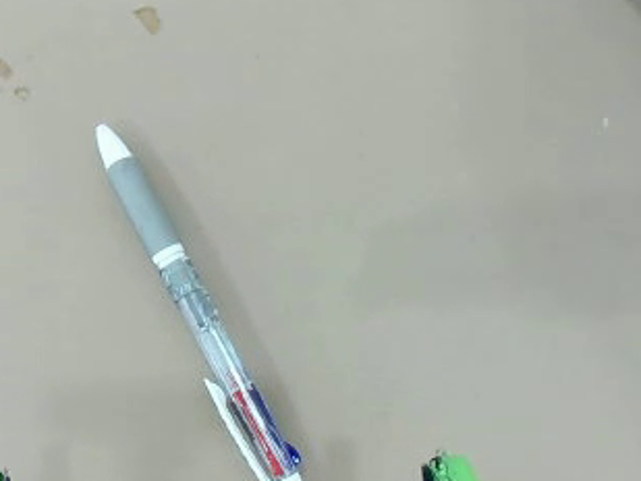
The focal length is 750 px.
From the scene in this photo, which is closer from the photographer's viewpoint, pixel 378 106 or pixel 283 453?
pixel 283 453

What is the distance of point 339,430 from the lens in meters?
0.241

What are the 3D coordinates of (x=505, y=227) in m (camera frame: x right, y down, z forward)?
(0.063, -0.005, 0.253)

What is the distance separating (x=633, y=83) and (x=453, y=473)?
190mm

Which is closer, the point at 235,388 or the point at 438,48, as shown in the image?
the point at 235,388

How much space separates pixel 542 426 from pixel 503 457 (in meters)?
0.017

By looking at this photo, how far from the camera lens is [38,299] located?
24.4 centimetres

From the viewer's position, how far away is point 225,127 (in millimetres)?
256

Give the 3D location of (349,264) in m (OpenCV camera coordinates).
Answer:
(0.010, 0.008, 0.249)

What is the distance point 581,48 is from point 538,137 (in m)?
0.041

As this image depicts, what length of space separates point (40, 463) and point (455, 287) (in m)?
0.153

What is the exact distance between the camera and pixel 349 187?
0.253 meters

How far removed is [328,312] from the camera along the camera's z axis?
0.247 m

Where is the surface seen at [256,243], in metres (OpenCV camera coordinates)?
(-0.021, 0.001, 0.250)

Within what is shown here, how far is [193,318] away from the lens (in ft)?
0.780

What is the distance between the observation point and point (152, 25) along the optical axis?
261mm

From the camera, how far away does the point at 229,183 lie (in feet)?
0.829

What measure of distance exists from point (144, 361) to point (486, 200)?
0.420 feet

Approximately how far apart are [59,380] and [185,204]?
7.4 cm

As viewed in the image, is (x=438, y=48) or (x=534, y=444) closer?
(x=534, y=444)

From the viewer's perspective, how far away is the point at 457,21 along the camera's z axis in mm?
265
